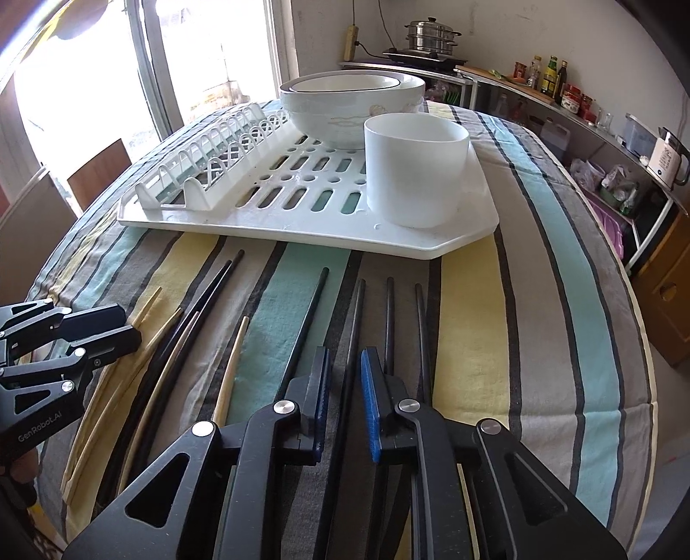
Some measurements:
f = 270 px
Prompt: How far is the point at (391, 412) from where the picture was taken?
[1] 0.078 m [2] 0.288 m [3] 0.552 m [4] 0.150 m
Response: [1] 0.078 m

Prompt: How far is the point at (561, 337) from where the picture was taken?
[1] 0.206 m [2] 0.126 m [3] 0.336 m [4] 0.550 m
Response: [2] 0.126 m

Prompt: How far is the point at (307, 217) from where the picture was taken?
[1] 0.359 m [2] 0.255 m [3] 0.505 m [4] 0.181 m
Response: [4] 0.181 m

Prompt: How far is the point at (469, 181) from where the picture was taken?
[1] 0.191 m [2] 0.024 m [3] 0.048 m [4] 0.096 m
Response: [1] 0.191 m

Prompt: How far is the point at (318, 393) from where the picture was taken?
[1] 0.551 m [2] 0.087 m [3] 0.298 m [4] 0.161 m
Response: [2] 0.087 m

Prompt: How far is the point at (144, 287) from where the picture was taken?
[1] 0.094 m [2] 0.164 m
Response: [2] 0.164 m

